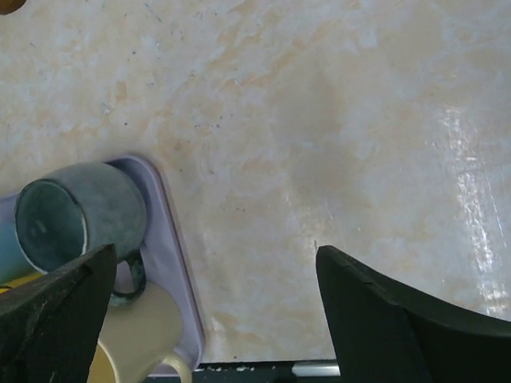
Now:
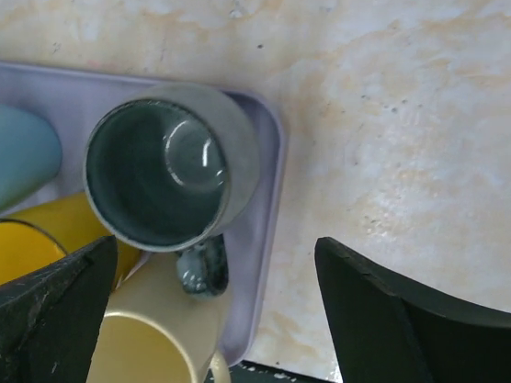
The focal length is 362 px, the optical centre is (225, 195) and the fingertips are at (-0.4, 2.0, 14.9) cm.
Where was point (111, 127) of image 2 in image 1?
[25, 208]
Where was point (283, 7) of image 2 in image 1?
[128, 95]
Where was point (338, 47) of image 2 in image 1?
[167, 103]
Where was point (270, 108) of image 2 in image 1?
[138, 159]
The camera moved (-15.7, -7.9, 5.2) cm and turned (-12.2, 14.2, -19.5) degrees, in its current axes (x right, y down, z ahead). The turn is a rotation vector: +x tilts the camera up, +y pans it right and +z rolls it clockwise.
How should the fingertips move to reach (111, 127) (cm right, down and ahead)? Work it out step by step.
Same point in image 1: (25, 208)
Lens distortion: small
Corrected for the turn = (25, 208) rotated by (12.2, -14.2, 19.5) degrees = (-100, 23)
Parallax in x = -100 − 111 = -211 px
Pixels from centre = -100 − 225 = -325 px
Depth = (focal length × move right − pixels from centre × move ahead) / parallax = (362 × (-15.7) − (-325) × 5.2) / (-211) = (-5683.4 − (-1690)) / (-211) = -3993.4 / (-211) = 18.9 cm
Right of the camera = (x − centre x) × depth / focal length = (111 − 225) × 18.9 / 362 = -6.0 cm
Down from the camera = (y − centre y) × depth / focal length = (127 − 195) × 18.9 / 362 = -3.6 cm
Offset = (right, down, depth) − fingertips = (-6.0, -3.6, 18.9) − (-0.4, 2.0, 14.9) = (-5.6, -5.6, 4.0) cm
Between the fingers? no
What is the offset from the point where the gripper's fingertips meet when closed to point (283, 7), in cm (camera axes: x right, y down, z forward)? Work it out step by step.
Same point in image 1: (128, 95)
Lens distortion: small
Corrected for the turn = (128, 95) rotated by (12.2, -14.2, 19.5) degrees = (72, -59)
Parallax in x = 72 − 283 = -211 px
Pixels from centre = 72 − 225 = -153 px
Depth = (focal length × move right − pixels from centre × move ahead) / parallax = (362 × (-15.7) − (-153) × 5.2) / (-211) = (-5683.4 − (-795.6)) / (-211) = -4887.8 / (-211) = 23.2 cm
Right of the camera = (x − centre x) × depth / focal length = (283 − 225) × 23.2 / 362 = 3.7 cm
Down from the camera = (y − centre y) × depth / focal length = (7 − 195) × 23.2 / 362 = -12.0 cm
Offset = (right, down, depth) − fingertips = (3.7, -12.0, 23.2) − (-0.4, 2.0, 14.9) = (4.1, -14.0, 8.3) cm
Between the fingers? no
